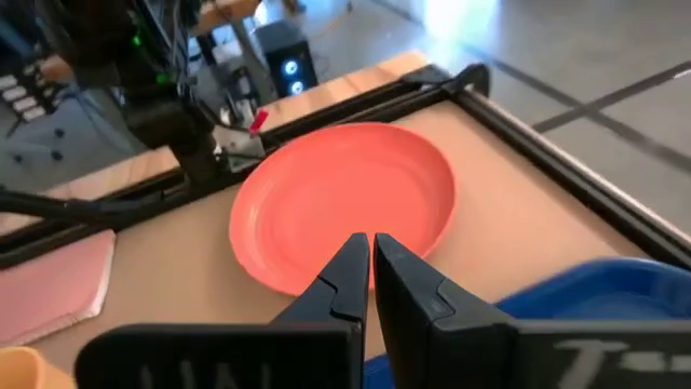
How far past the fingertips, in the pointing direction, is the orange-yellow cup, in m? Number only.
0.089

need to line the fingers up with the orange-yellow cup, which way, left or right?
left

